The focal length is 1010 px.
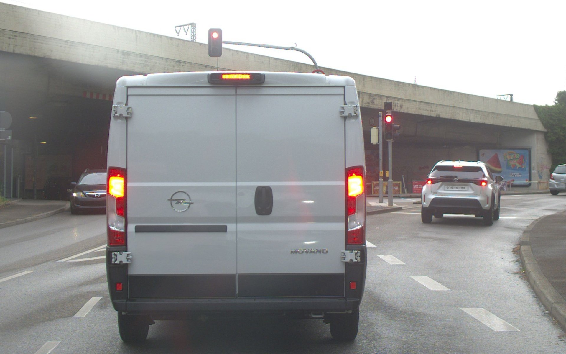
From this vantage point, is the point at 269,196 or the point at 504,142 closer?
the point at 269,196

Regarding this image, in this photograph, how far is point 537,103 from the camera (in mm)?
70976

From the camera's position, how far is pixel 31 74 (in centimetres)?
4065

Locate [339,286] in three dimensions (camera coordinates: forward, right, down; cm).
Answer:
(766, 44, 85)

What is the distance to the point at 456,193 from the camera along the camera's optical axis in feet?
80.3

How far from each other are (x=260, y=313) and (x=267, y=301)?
137 mm

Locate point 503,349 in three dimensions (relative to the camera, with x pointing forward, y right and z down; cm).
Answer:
(837, 184, 145)

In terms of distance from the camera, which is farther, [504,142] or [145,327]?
[504,142]

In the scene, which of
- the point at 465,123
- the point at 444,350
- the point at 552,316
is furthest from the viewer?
the point at 465,123

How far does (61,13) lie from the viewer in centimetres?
3866

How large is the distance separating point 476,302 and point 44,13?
2992 cm

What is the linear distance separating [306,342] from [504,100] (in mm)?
60994

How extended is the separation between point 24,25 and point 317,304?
1252 inches

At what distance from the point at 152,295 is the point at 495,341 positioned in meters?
3.06

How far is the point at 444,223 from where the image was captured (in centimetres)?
2466

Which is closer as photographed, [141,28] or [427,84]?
[141,28]

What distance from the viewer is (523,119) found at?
6926 centimetres

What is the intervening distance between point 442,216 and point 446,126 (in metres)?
39.4

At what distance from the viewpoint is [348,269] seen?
7.72 meters

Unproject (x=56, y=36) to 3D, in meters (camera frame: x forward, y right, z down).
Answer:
(38.30, -8.53, -5.17)

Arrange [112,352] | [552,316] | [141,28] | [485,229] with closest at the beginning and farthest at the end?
[112,352] → [552,316] → [485,229] → [141,28]

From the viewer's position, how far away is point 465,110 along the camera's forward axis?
62.9 m

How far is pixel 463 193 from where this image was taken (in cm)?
2443
